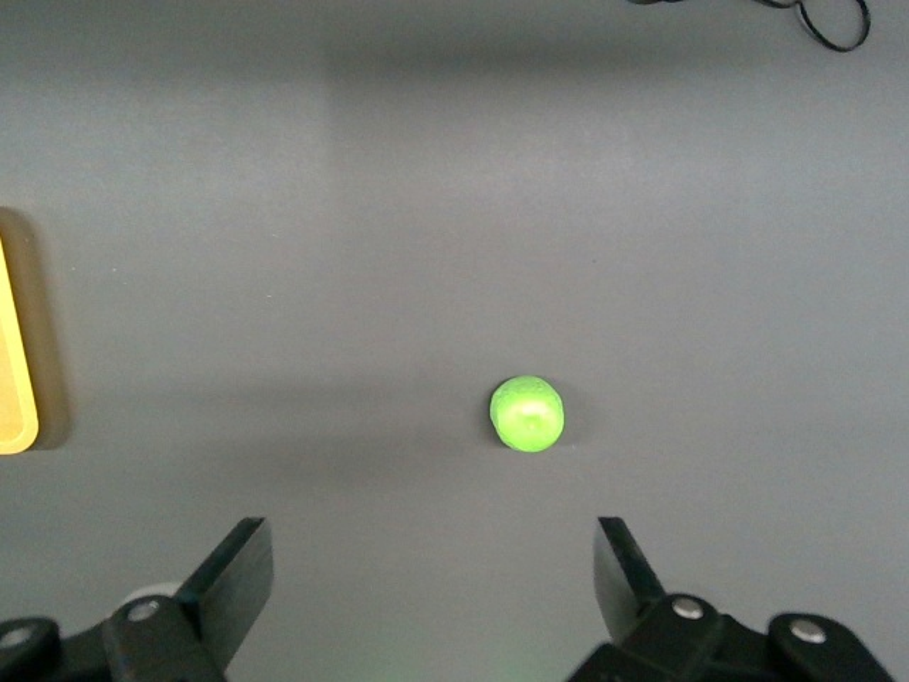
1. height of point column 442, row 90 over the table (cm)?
about 0.0 cm
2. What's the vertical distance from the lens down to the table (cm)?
about 58.0 cm
